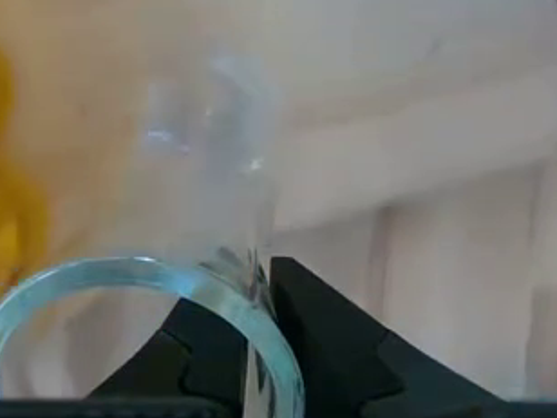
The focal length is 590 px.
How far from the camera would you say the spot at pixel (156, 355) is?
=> 6.6 cm
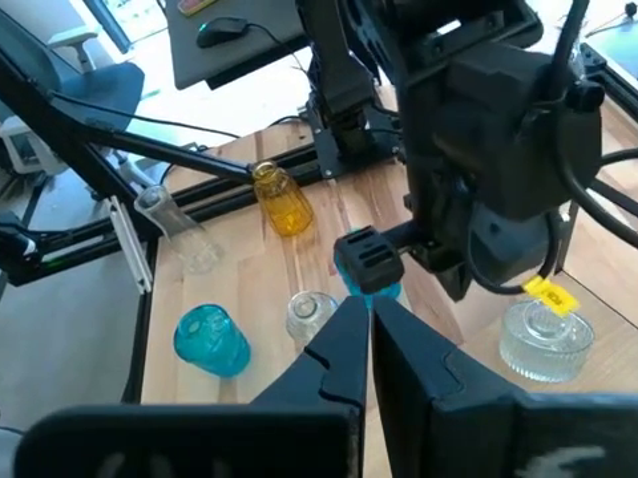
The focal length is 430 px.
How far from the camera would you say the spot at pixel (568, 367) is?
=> 37.6 cm
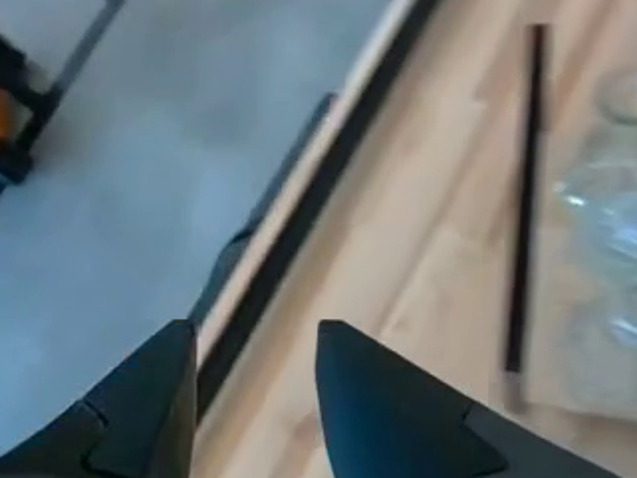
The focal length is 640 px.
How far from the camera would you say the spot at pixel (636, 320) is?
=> 32.3 cm
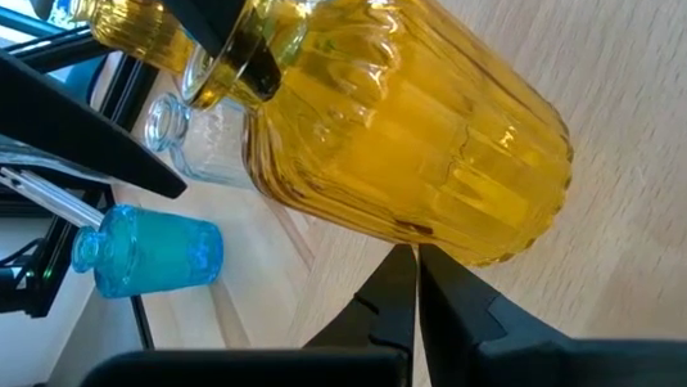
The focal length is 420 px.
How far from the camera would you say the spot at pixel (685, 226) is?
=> 11.4 cm
